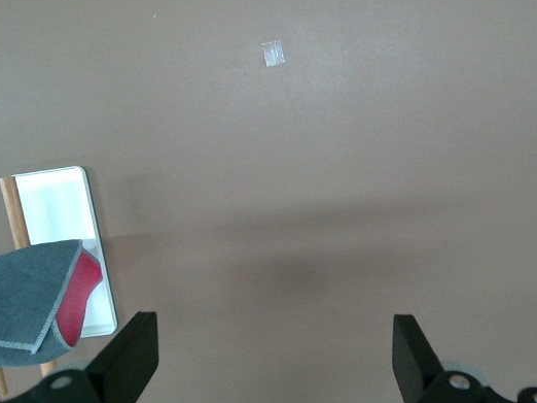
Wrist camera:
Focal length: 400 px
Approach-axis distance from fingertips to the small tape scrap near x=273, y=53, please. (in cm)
36.2

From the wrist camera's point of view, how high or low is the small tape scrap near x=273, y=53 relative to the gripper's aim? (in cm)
up: 18.1

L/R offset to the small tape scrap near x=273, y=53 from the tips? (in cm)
left: 2.8

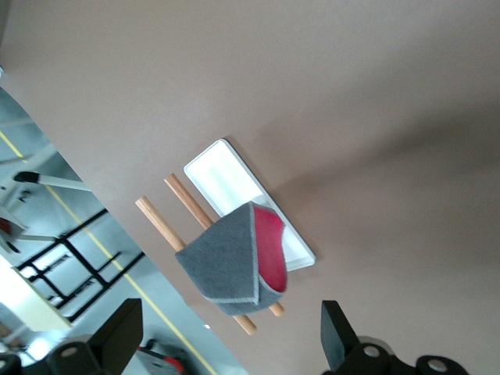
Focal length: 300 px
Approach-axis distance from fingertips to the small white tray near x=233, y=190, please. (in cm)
31.3

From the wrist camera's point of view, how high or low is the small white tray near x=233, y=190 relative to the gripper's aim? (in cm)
up: 3.6

